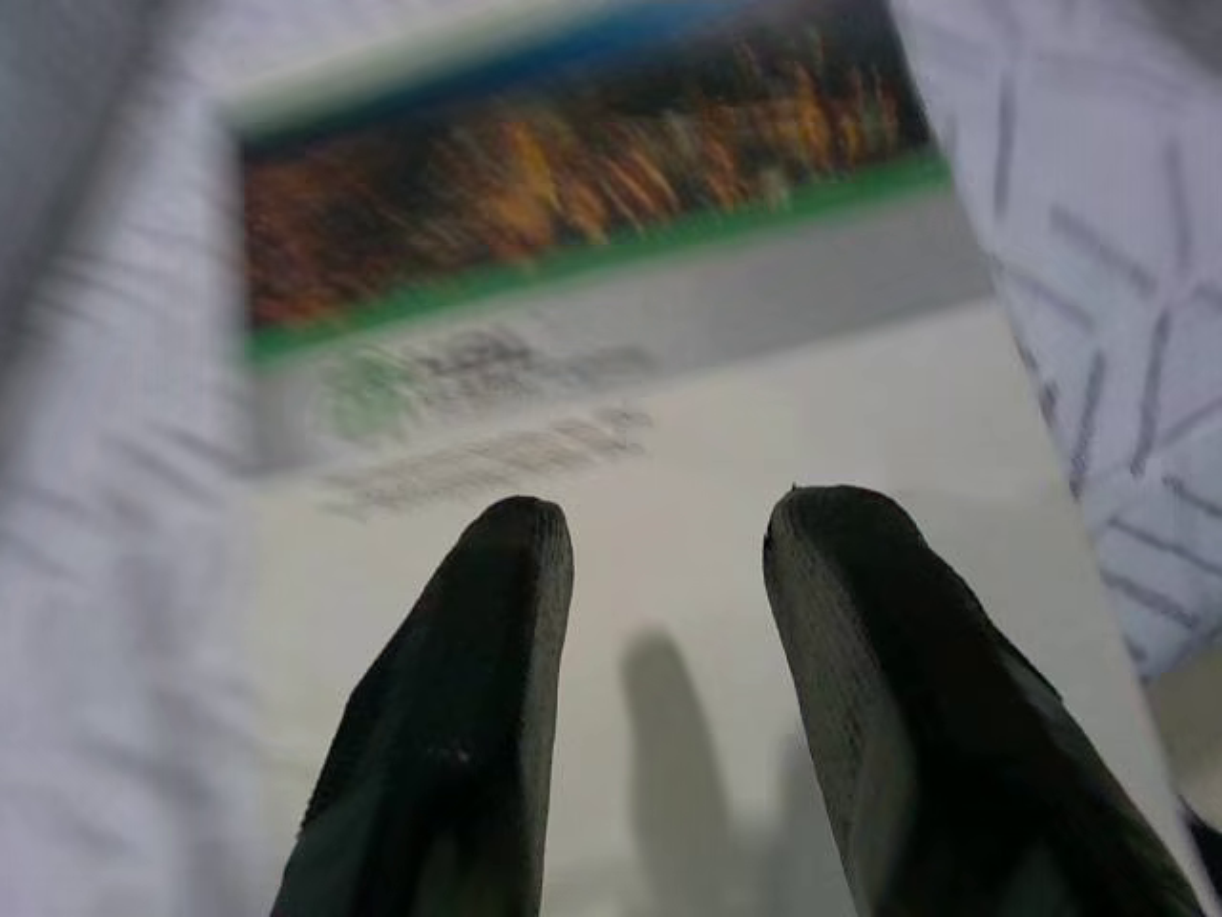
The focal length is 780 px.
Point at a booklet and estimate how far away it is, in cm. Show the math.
Position in the image: (634, 266)
Endpoints: (256, 504), (1043, 431)
Apparent size = sqrt((1043 - 256)^2 + (504 - 431)^2) = 790 px
True size ≈ 17.5 cm
Distance = focal length * true size / apparent size = 780 * 17.5 / 790 = 17.3 cm
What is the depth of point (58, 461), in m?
0.19
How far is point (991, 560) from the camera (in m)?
0.15
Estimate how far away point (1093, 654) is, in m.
0.15
